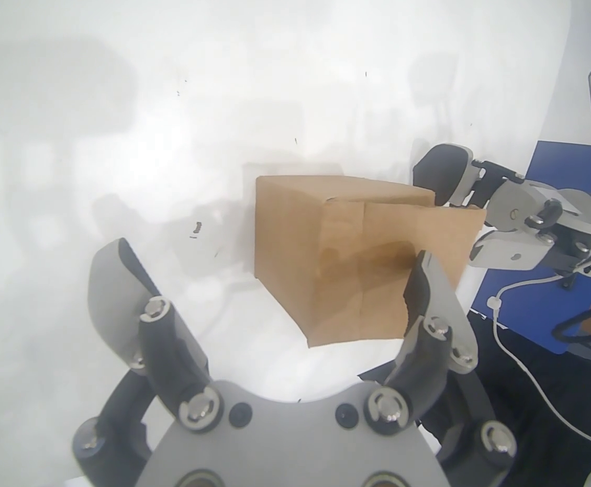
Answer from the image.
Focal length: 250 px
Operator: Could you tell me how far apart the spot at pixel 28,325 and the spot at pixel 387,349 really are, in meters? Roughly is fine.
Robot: 0.38 meters
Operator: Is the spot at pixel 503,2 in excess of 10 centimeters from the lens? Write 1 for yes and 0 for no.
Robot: 1
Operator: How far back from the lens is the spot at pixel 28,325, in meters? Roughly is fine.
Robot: 0.13 meters
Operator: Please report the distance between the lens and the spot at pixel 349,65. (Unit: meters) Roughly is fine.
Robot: 0.17 meters
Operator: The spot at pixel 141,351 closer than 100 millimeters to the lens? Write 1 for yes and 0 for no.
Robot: 1
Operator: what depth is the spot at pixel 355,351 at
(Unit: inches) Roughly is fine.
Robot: 12 inches
